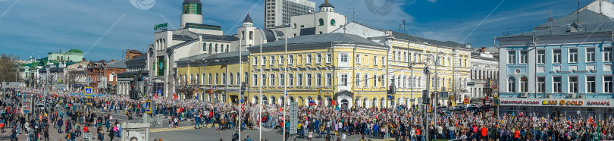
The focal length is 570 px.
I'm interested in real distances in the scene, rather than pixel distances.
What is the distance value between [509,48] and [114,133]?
30.4 m

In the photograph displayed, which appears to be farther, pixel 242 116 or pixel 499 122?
pixel 242 116

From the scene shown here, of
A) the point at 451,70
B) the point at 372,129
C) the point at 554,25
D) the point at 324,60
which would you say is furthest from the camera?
the point at 451,70

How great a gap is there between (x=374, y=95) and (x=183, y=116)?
74.5 ft

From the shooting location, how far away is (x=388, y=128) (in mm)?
36781

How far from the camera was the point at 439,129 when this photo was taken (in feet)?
111

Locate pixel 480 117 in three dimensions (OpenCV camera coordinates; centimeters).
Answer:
(1176, 316, 3869)

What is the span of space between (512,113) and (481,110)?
1427 centimetres

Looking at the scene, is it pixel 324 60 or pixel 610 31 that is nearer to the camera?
pixel 610 31

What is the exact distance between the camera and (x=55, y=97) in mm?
74750

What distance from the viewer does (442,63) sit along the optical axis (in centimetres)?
7356

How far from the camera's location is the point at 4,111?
47.1 m

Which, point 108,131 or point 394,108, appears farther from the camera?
point 394,108

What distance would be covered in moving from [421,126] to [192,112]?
23346 mm

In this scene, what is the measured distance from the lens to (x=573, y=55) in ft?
139

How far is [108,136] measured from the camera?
38.3 metres

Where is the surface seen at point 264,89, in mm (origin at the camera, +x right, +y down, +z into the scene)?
(-5034, 2222, 68188)

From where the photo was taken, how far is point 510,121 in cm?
3428

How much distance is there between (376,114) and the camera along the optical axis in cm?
4241

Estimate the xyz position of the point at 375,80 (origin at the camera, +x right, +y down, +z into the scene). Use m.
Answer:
(7.71, 1.15, 64.06)

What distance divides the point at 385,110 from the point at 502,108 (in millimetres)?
10269

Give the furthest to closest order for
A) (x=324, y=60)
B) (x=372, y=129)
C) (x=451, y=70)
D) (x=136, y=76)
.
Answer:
(x=451, y=70)
(x=324, y=60)
(x=372, y=129)
(x=136, y=76)

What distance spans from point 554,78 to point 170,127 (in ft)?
97.3
